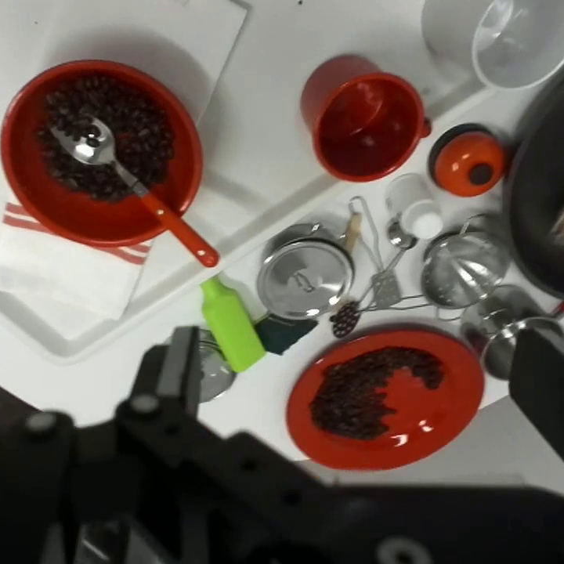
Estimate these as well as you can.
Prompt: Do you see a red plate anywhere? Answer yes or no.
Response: Yes

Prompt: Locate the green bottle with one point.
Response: 230,324

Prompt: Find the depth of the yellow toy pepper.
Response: No yellow toy pepper in this image

